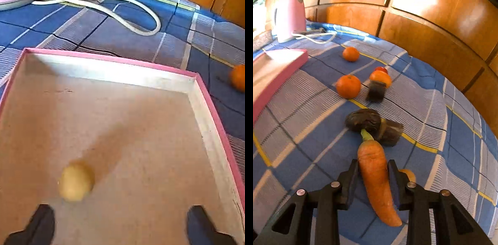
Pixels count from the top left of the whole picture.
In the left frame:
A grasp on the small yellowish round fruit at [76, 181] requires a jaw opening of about 2.3 cm.
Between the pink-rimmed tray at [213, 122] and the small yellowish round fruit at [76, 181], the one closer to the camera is the small yellowish round fruit.
